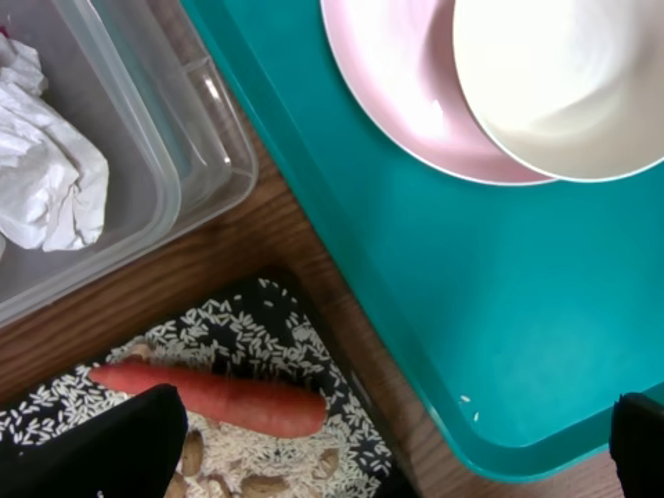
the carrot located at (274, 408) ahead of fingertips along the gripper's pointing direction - 0.111 metres
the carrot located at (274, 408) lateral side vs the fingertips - Left
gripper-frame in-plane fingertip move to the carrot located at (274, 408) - 0.068 metres left / 0.114 metres down
